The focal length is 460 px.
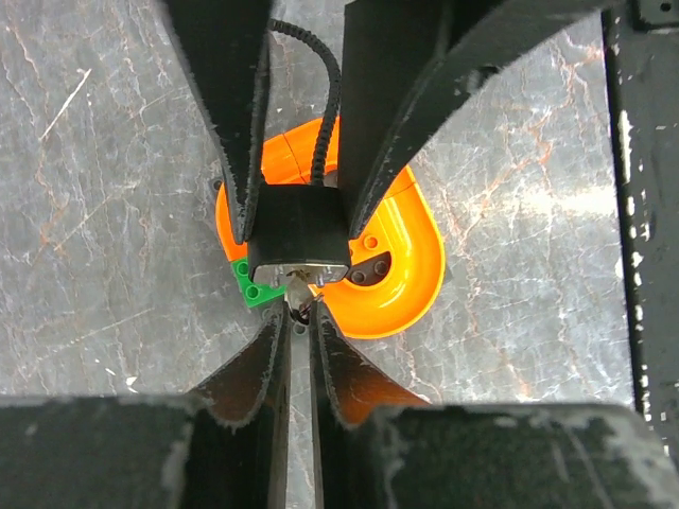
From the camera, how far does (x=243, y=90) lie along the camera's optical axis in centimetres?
9.3

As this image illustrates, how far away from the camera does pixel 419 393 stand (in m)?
0.301

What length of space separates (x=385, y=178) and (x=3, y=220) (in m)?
0.343

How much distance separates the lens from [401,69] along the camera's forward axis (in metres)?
0.108

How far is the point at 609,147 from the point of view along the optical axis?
0.305 m

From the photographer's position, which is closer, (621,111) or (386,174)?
(386,174)

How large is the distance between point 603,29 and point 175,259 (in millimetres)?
328

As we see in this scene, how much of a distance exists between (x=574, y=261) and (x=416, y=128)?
22.8cm

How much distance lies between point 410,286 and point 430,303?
0.016m

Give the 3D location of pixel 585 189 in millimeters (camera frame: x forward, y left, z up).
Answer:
(303, -156, 42)

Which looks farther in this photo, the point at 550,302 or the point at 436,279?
the point at 550,302

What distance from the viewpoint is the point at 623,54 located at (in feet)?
1.010

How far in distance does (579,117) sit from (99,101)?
0.343 m

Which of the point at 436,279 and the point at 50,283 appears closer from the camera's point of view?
the point at 436,279

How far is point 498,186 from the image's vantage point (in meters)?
0.309

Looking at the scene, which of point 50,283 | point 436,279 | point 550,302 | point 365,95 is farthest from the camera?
point 50,283

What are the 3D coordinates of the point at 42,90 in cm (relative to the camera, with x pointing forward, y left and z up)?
(34.5, 23.5, 13.0)

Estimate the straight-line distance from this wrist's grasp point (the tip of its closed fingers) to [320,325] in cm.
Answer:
3.0

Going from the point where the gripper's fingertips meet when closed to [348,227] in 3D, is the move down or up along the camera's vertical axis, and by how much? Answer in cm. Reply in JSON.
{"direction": "up", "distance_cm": 2.8}

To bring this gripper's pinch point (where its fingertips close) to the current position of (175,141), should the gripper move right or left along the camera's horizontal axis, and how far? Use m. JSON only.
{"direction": "left", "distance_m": 0.109}

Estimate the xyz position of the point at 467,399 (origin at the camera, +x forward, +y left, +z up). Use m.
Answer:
(0.298, -0.081, -0.092)

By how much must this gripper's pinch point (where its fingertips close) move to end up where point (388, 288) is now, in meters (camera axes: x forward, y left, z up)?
(0.134, -0.042, -0.002)

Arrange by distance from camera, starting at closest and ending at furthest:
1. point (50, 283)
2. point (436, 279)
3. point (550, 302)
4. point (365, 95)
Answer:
point (365, 95)
point (436, 279)
point (550, 302)
point (50, 283)

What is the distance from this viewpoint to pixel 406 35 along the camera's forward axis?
0.342ft

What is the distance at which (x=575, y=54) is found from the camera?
31.2cm

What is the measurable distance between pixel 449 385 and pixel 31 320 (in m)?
0.307

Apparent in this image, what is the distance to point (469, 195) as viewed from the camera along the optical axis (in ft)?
1.015
